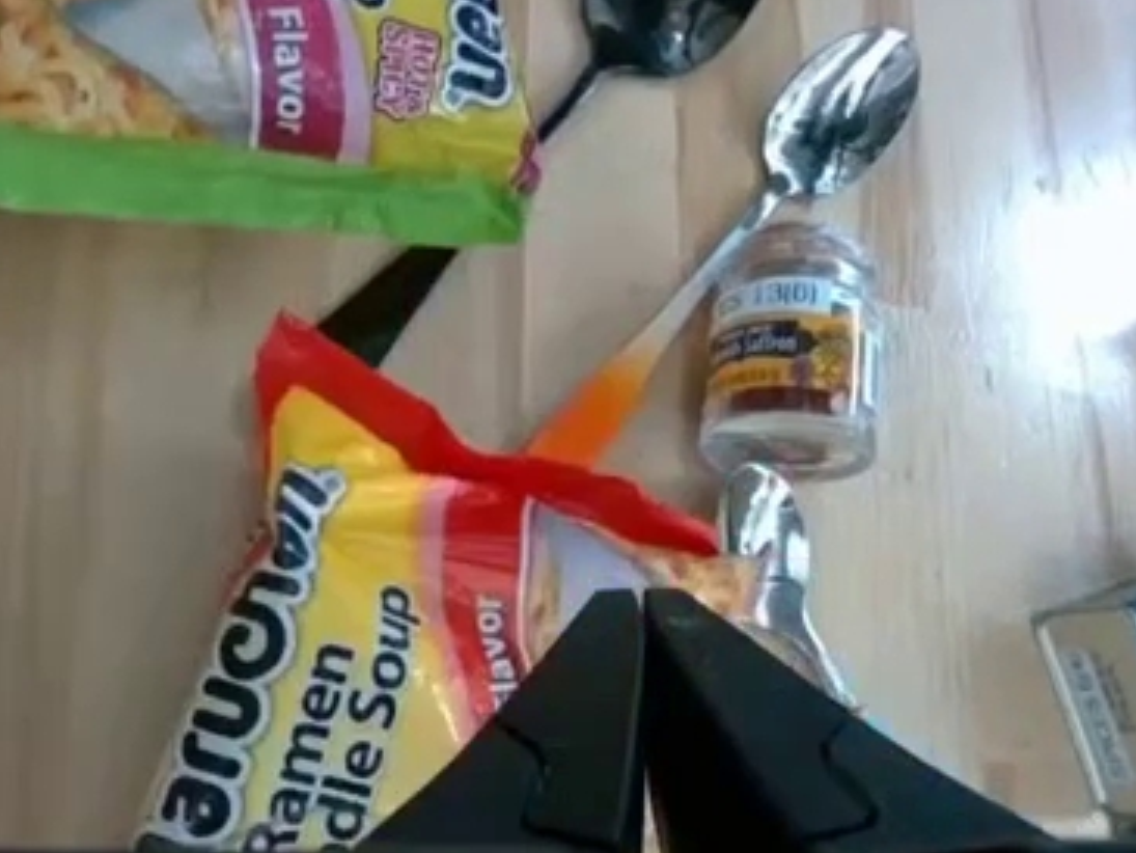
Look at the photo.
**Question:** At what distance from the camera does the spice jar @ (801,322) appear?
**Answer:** 23.3 centimetres

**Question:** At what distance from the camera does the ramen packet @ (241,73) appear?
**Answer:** 18.3 centimetres

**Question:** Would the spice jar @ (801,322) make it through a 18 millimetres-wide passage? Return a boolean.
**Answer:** False

